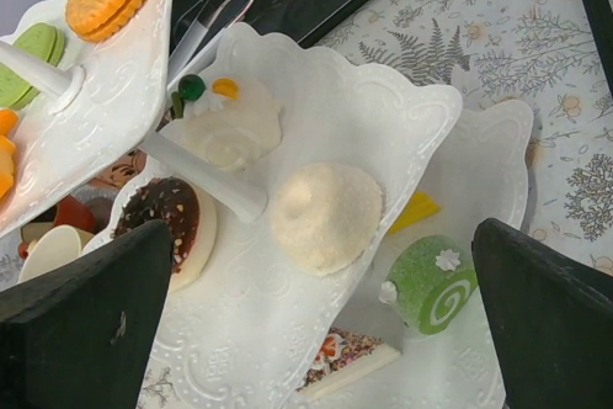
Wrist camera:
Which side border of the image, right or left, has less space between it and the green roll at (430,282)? right
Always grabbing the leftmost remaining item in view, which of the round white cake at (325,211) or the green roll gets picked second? the green roll
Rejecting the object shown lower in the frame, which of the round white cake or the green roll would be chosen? the round white cake
